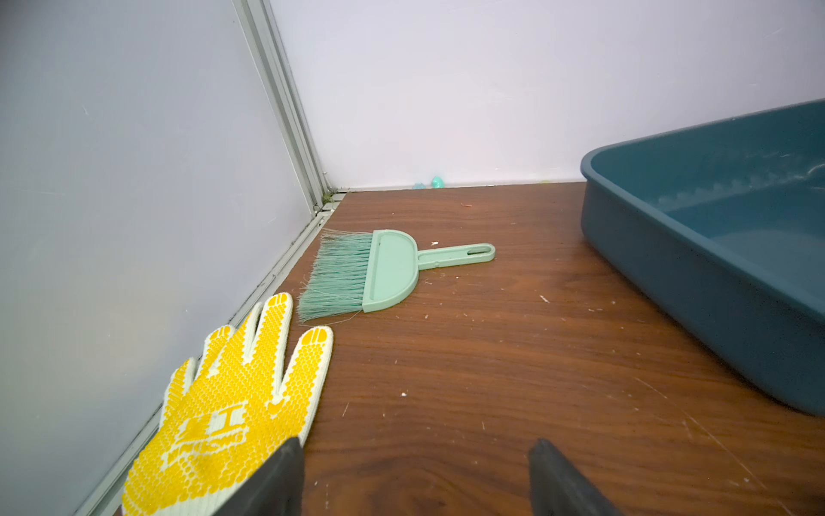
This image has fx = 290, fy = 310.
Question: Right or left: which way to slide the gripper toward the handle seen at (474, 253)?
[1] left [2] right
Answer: [2]

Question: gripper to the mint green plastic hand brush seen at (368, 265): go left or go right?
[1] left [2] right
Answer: [1]

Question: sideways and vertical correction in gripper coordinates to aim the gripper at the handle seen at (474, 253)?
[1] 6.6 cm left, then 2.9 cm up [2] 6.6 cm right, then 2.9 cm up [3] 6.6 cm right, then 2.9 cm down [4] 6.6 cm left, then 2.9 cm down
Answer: [3]

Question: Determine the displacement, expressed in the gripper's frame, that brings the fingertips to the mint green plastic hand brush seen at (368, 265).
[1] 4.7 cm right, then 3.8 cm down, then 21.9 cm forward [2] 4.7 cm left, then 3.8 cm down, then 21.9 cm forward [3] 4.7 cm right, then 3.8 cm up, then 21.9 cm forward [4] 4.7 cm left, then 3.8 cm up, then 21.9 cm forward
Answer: [2]

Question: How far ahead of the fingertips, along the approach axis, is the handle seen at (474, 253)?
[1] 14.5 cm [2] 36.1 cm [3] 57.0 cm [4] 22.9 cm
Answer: [4]

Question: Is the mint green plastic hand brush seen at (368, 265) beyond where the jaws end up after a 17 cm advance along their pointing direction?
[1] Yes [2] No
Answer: [1]

